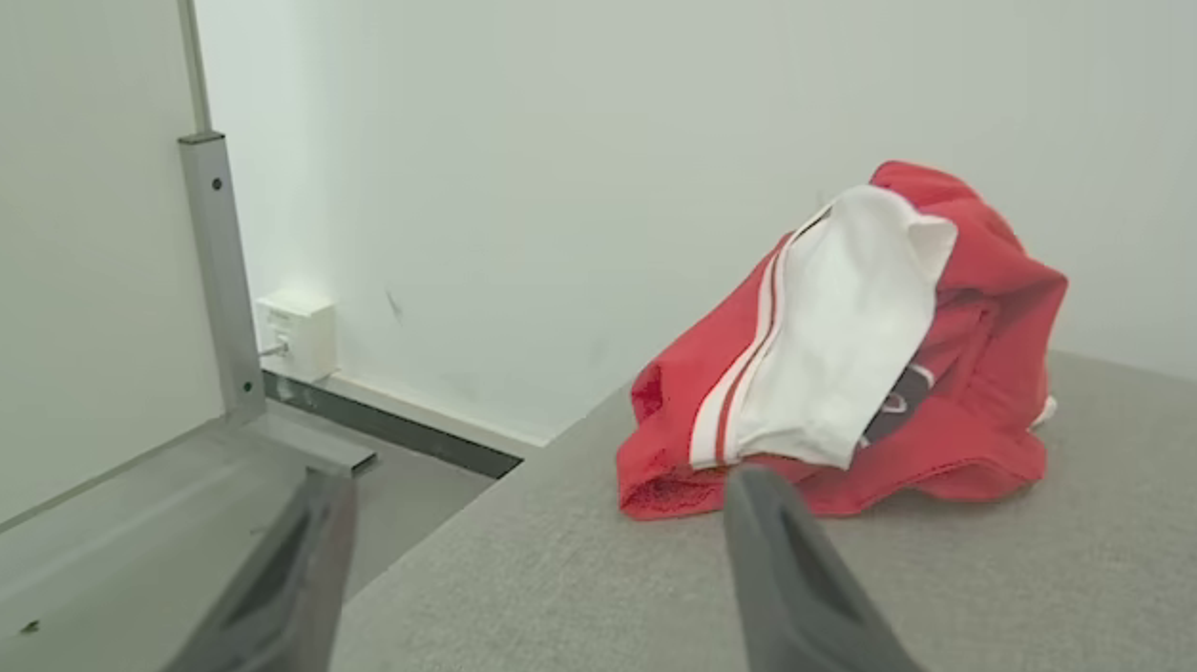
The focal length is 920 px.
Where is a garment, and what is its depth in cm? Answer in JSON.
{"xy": [860, 378], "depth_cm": 32.3}
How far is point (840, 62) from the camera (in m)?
0.677
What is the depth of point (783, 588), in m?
0.087
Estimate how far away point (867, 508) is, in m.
0.369
